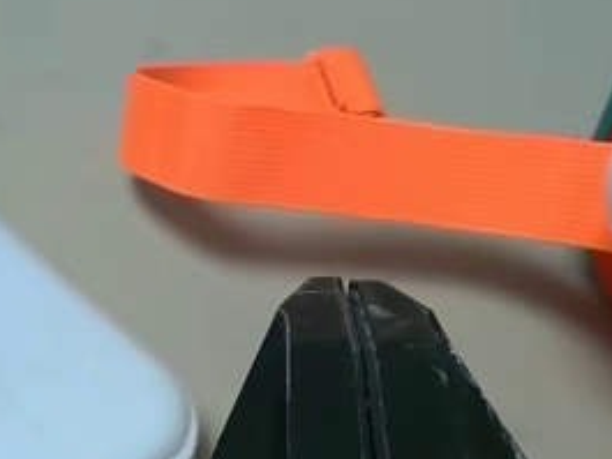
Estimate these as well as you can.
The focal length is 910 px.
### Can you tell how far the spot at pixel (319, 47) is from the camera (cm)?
32.2 cm

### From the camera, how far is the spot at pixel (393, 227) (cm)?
26.9 cm

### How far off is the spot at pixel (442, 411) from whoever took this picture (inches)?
3.5 in

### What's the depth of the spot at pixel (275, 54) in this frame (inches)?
12.4 in

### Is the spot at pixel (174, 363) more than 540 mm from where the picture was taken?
no

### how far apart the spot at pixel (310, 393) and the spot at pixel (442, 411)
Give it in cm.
1.3 cm

